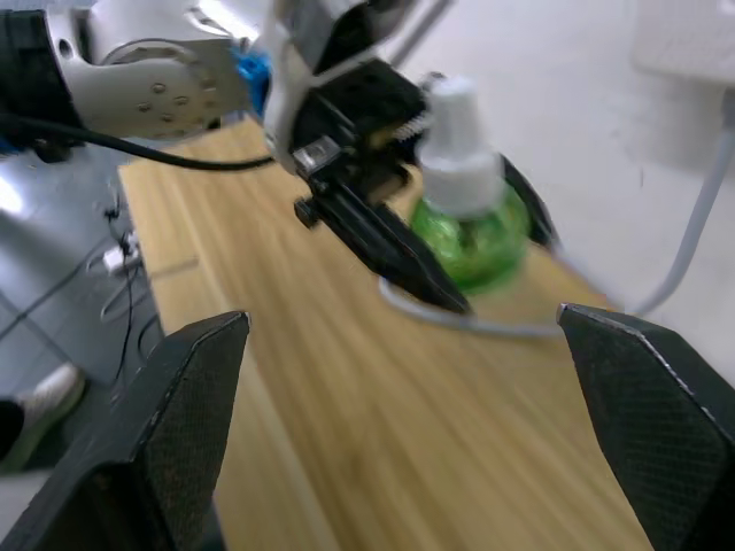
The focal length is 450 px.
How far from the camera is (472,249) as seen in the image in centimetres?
17.4

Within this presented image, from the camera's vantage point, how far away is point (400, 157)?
0.672 ft

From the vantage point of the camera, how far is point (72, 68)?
198 millimetres

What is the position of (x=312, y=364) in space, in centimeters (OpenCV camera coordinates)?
(-4.0, 6.4, 32.9)

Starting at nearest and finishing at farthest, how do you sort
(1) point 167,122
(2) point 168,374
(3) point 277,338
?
(2) point 168,374 → (1) point 167,122 → (3) point 277,338

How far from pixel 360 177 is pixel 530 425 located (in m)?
0.193

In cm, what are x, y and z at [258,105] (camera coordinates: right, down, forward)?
(-5.0, -8.0, 20.6)

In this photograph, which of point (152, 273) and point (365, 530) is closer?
point (365, 530)

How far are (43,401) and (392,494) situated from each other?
3.567 ft

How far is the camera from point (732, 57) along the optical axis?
0.189 meters

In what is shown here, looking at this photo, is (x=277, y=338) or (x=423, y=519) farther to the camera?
(x=277, y=338)

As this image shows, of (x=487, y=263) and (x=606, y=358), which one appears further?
(x=487, y=263)

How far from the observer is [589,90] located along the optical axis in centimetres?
28.8

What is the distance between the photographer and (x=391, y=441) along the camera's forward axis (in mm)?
285

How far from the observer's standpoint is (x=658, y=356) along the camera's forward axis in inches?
2.79

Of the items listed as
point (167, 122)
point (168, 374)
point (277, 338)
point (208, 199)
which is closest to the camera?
point (168, 374)

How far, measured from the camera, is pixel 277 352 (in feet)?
1.115

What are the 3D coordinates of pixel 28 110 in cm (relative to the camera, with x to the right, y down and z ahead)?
(-15.5, -7.7, 20.2)

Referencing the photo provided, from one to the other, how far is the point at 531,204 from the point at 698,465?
0.150m

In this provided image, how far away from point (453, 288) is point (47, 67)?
0.202 metres

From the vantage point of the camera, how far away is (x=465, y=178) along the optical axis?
0.163 meters

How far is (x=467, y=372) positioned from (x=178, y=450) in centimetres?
26.7

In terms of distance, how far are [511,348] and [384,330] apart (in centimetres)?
9.3
